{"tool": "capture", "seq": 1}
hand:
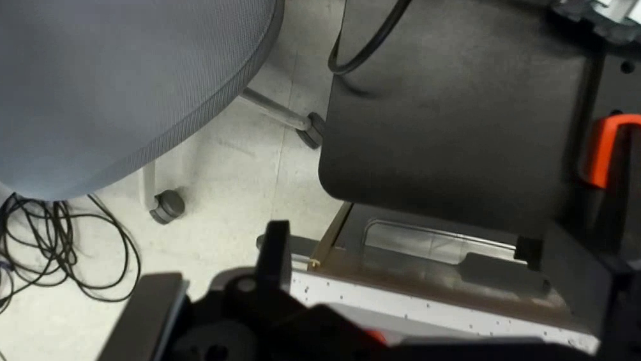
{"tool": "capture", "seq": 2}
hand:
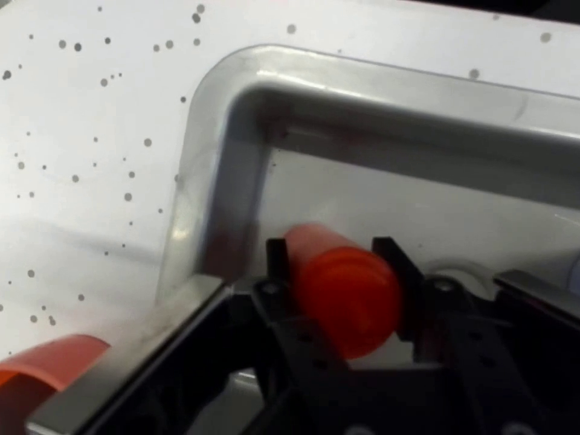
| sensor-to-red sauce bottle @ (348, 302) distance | 5 inches |
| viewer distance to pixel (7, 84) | 7 inches |
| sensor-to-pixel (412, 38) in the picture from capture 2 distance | 6 inches |
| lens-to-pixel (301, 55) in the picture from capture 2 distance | 6 inches |
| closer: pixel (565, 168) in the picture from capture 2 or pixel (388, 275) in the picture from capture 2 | pixel (388, 275) in the picture from capture 2 |
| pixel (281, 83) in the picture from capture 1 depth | 39 inches |
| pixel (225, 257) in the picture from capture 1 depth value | 43 inches |
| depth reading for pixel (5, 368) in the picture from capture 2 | 6 inches |
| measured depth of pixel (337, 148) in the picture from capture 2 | 9 inches |
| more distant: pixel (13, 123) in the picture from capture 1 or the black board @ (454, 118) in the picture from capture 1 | pixel (13, 123) in the picture from capture 1 |
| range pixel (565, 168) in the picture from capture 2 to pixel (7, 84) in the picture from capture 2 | 9 inches |
